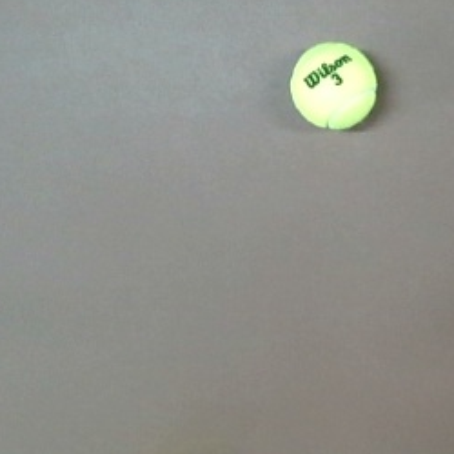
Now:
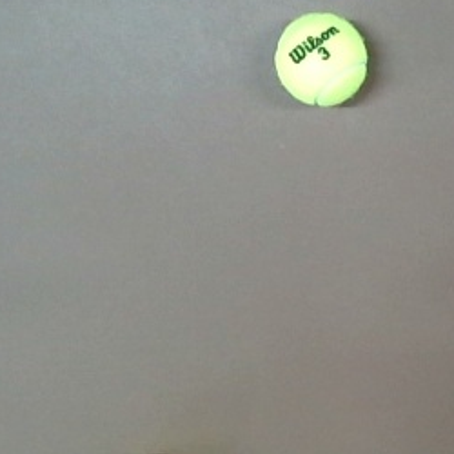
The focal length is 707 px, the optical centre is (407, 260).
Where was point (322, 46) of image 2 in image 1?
[335, 72]
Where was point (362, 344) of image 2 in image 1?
[364, 358]
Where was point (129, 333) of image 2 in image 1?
[140, 343]
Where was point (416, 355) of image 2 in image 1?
[416, 370]
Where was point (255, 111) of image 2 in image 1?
[269, 133]
